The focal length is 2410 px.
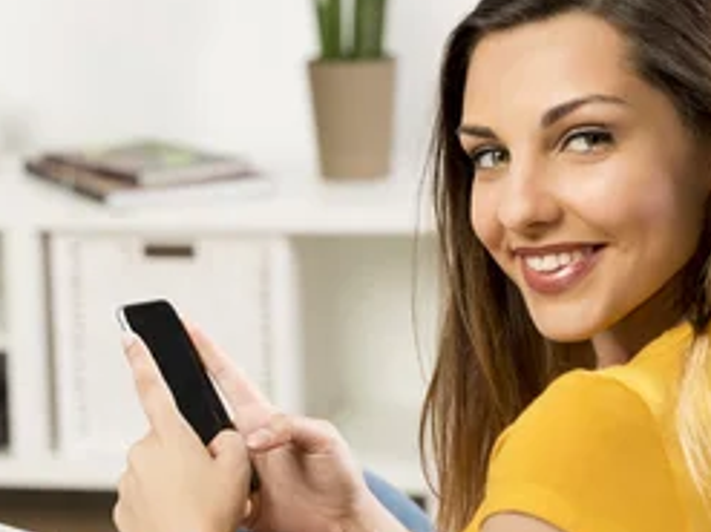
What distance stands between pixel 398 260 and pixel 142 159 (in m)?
0.45

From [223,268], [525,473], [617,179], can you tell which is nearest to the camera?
[525,473]

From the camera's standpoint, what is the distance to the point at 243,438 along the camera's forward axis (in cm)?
165

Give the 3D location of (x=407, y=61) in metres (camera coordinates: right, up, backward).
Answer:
(0.08, 0.33, -3.92)

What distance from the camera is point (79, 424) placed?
375 cm

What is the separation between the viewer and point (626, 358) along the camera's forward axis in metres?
1.63

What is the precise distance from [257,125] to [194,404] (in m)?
2.38

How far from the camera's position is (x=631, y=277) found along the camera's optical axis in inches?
61.1

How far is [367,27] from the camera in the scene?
3687mm

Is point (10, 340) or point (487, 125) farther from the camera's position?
point (10, 340)

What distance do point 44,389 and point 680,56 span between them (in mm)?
2331

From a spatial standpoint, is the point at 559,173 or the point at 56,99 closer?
the point at 559,173

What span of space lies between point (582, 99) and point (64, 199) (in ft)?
7.43

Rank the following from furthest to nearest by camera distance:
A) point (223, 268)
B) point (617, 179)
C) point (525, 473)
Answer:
point (223, 268) > point (617, 179) > point (525, 473)

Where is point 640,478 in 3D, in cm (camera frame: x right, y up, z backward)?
(14, -11, -119)

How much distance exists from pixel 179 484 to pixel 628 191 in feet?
1.14

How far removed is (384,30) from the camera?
3.81 metres

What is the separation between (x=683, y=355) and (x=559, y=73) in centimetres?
23

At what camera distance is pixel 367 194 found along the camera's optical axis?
3671mm

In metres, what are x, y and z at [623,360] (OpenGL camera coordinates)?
(0.18, -0.06, -1.63)

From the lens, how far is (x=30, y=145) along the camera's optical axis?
4.09 m

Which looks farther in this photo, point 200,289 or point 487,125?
point 200,289

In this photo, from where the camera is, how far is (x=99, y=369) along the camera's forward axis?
3714 mm
